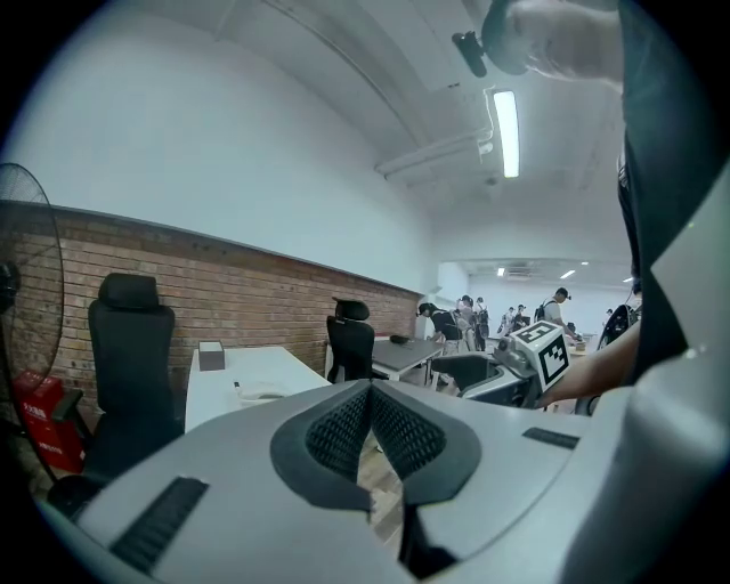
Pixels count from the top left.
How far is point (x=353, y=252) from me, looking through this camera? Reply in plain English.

In camera coordinates, point (x=353, y=252) has a depth of 167.6 cm.

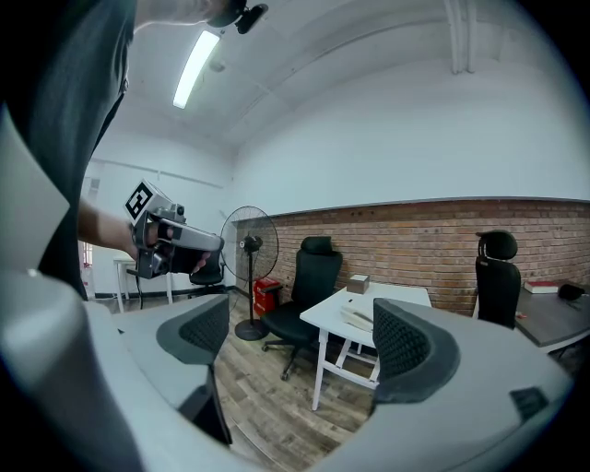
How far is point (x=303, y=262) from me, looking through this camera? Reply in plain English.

In camera coordinates, point (x=303, y=262) has a depth of 148.9 cm.

